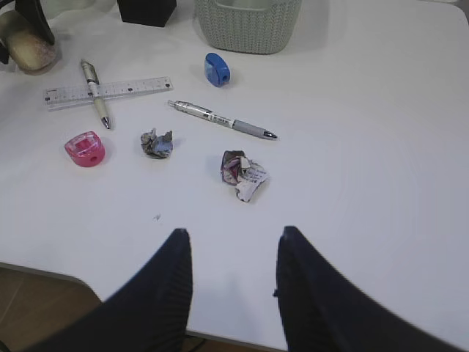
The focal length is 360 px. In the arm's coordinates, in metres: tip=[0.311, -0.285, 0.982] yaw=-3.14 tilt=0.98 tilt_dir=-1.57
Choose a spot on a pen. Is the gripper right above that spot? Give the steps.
Pen: pixel (187, 108)
Spot straight below the gripper: (228, 327)
Offset right in the picture: about -0.051 m
Offset up in the picture: about 0.257 m
Picture right, in the arm's axes = (cos(yaw), sin(yaw)) = (cos(-3.14), sin(-3.14)) = (-1.000, -0.002)
Picture up, in the arm's axes = (-sin(yaw), cos(yaw)) = (0.002, -1.000)
Move = offset right * picture right + offset up * picture up = -0.051 * (-1.000, -0.002) + 0.257 * (0.002, -1.000) = (0.052, -0.257) m
Goal = tip + move = (0.311, -0.285) + (0.052, -0.257) = (0.363, -0.542) m
Length of the move = sqrt(0.052^2 + (-0.257)^2) = 0.262 m
Lined up (within 0.02 m)? 0.262 >= 0.02, so no
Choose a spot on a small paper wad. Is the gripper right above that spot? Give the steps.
Small paper wad: pixel (242, 172)
Spot straight below the gripper: (228, 327)
Offset right in the picture: about 0.015 m
Offset up in the picture: about 0.151 m
Picture right, in the arm's axes = (cos(yaw), sin(yaw)) = (cos(-3.14), sin(-3.14)) = (-1.000, -0.002)
Picture up, in the arm's axes = (-sin(yaw), cos(yaw)) = (0.002, -1.000)
Move = offset right * picture right + offset up * picture up = 0.015 * (-1.000, -0.002) + 0.151 * (0.002, -1.000) = (-0.015, -0.151) m
Goal = tip + move = (0.311, -0.285) + (-0.015, -0.151) = (0.296, -0.436) m
Length of the move = sqrt((-0.015)^2 + (-0.151)^2) = 0.152 m
Lined up (within 0.02 m)? 0.152 >= 0.02, so no
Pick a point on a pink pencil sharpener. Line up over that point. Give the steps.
Pink pencil sharpener: pixel (85, 148)
Spot straight below the gripper: (228, 327)
Offset right in the picture: about -0.162 m
Offset up in the picture: about 0.188 m
Picture right, in the arm's axes = (cos(yaw), sin(yaw)) = (cos(-3.14), sin(-3.14)) = (-1.000, -0.002)
Picture up, in the arm's axes = (-sin(yaw), cos(yaw)) = (0.002, -1.000)
Move = offset right * picture right + offset up * picture up = -0.162 * (-1.000, -0.002) + 0.188 * (0.002, -1.000) = (0.162, -0.188) m
Goal = tip + move = (0.311, -0.285) + (0.162, -0.188) = (0.473, -0.473) m
Length of the move = sqrt(0.162^2 + (-0.188)^2) = 0.248 m
Already lined up (within 0.02 m)? 0.248 >= 0.02, so no
